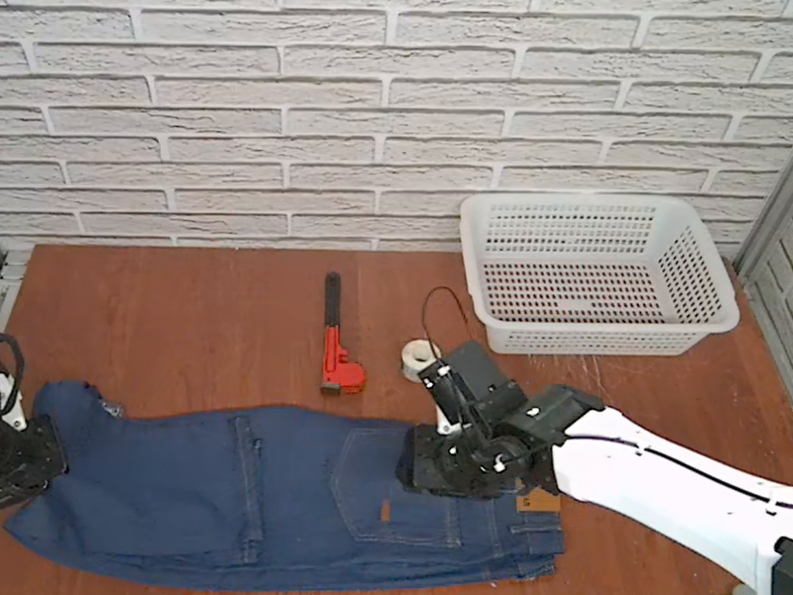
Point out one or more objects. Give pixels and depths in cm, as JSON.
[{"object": "white plastic perforated basket", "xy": [634, 273], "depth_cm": 124.0}, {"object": "red black pipe wrench", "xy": [340, 374], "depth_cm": 109.1}]
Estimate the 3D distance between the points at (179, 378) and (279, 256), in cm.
27.4
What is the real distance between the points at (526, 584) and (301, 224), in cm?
63.1
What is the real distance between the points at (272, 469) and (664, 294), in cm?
65.5
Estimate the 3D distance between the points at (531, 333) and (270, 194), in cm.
43.6
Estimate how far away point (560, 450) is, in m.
0.609
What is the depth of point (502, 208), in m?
1.209
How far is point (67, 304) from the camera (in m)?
1.187
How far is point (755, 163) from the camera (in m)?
1.154
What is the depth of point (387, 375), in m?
1.108
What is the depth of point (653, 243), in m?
1.232
